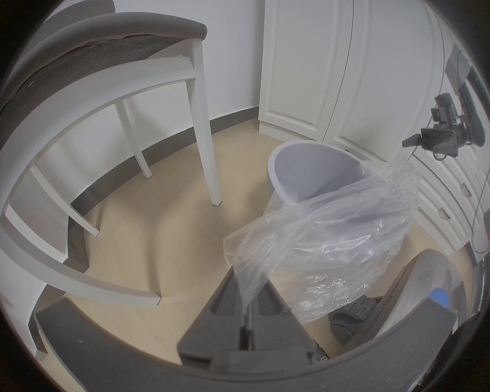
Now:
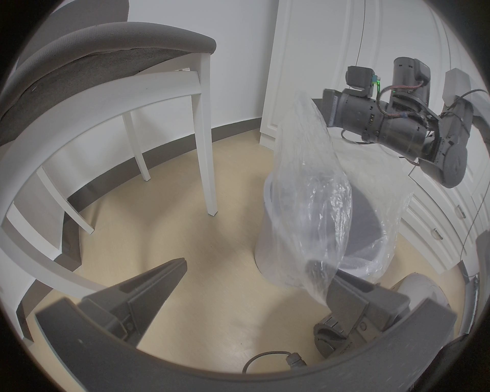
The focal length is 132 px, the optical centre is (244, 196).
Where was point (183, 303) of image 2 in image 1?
[193, 297]
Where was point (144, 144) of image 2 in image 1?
[142, 142]
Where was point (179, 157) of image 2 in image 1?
[178, 152]
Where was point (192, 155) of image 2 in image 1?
[192, 149]
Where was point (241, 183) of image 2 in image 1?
[244, 171]
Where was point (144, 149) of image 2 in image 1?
[143, 146]
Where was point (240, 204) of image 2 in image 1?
[244, 192]
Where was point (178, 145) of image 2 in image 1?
[176, 140]
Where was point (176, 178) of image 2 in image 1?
[178, 173]
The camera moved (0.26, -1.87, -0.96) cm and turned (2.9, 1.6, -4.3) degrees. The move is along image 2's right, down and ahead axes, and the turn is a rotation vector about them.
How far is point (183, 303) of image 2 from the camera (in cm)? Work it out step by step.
Match in image 1: (193, 297)
Lens distortion: too large to triangulate
Depth ≈ 24.6 cm
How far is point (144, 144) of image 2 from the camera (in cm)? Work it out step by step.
Match in image 1: (142, 142)
Lens distortion: too large to triangulate
Depth ≈ 49.4 cm
